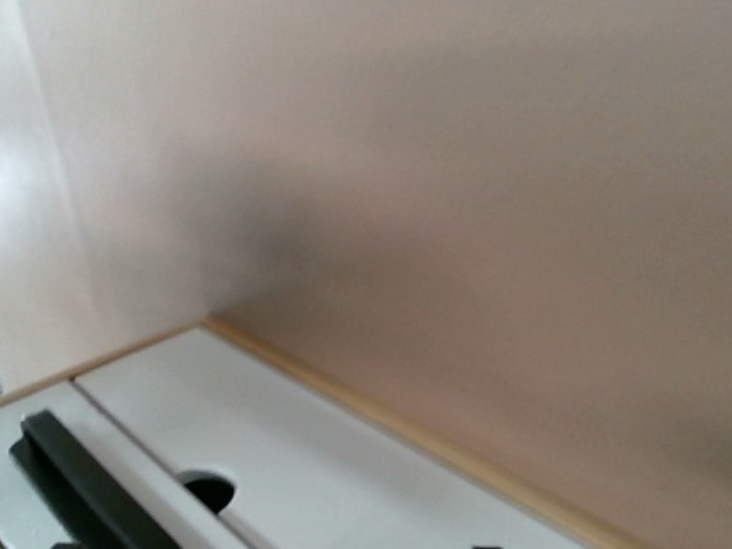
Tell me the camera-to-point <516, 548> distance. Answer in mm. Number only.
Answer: 257
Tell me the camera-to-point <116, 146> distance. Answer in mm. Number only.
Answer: 507
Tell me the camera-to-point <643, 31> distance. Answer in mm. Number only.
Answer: 198
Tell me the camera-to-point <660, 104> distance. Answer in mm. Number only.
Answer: 201
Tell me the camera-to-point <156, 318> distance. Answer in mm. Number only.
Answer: 564
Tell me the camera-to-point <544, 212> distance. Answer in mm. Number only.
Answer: 241
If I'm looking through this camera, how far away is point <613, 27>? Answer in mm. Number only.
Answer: 205
